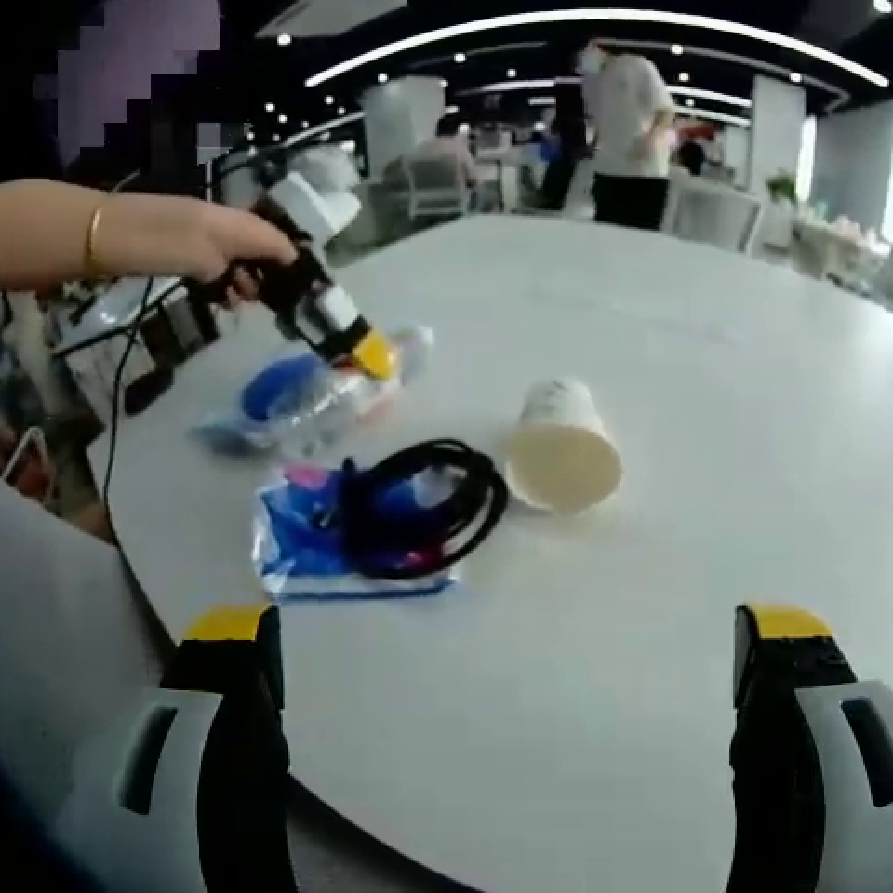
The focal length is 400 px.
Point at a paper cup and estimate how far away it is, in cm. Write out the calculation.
Location: (560, 447)
Edges: (505, 472), (603, 426)
Size in pixels = sqrt((603 - 505)^2 + (472 - 426)^2) = 108 px
Real size: about 6.5 cm
Depth = focal length * real size / size in pixels = 400 * 6.5 / 108 = 24.1 cm
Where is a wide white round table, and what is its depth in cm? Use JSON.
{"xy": [795, 428], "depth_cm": 30.5}
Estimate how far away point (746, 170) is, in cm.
338.3
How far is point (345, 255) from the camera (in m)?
3.489
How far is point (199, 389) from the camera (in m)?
0.399
